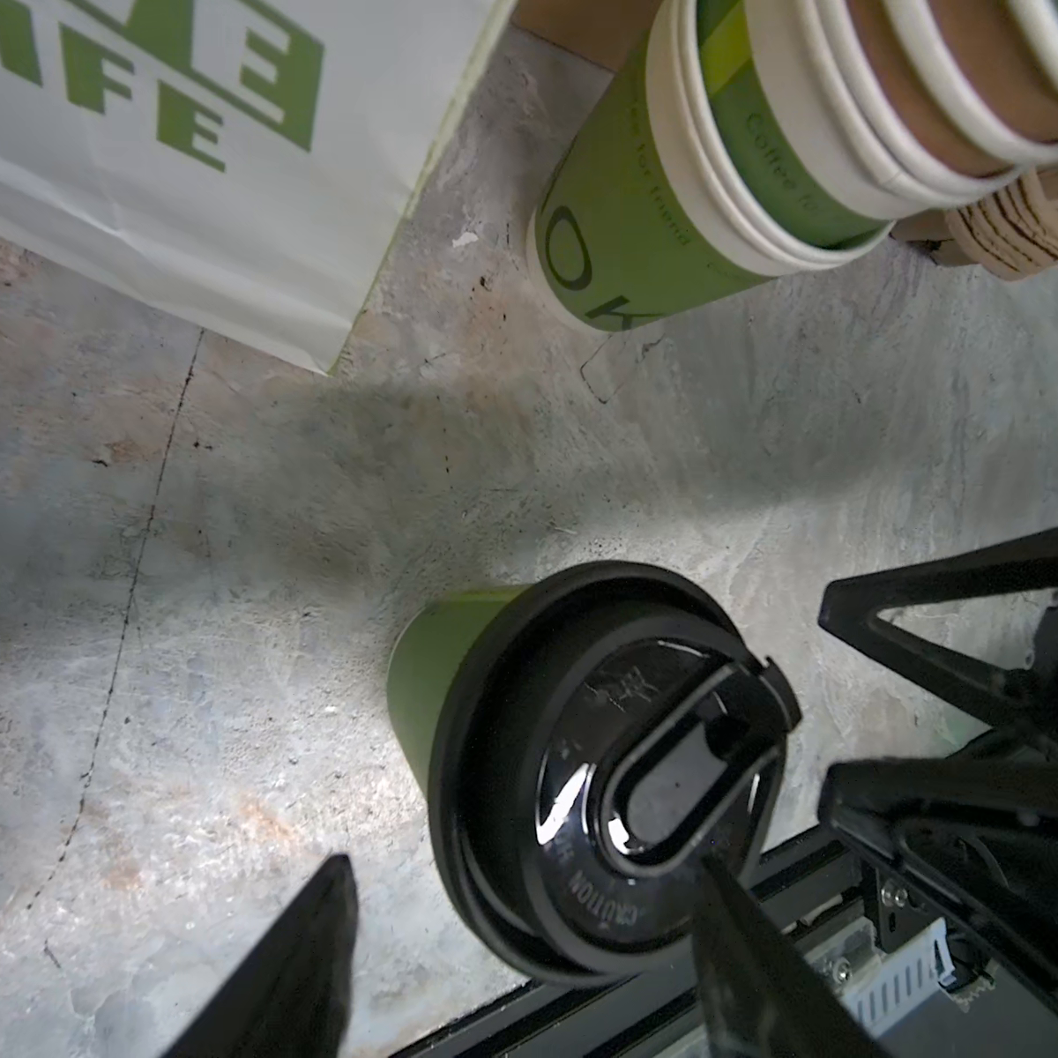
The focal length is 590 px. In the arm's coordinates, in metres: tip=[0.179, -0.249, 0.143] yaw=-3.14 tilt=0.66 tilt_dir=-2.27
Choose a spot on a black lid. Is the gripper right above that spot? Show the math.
Black lid: at (614, 740)
Spot straight below the gripper: (468, 815)
Offset right in the image ≈ 0.026 m
Offset up in the image ≈ 0.014 m
Image right, in the arm's axes = (cos(yaw), sin(yaw)) = (cos(-3.14), sin(-3.14)) = (-1.000, -0.002)
Image up, in the arm's axes = (-sin(yaw), cos(yaw)) = (0.002, -1.000)
Move = offset right × image right + offset up × image up = 0.026 × (-1.000, -0.002) + 0.014 × (0.002, -1.000) = (-0.026, -0.014) m
Goal = tip + move = (0.179, -0.249) + (-0.026, -0.014) = (0.153, -0.263) m
Length of the move = √((-0.026)² + (-0.014)²) = 0.030 m
Lined up (within 0.02 m)? 0.030 ≥ 0.02, so no
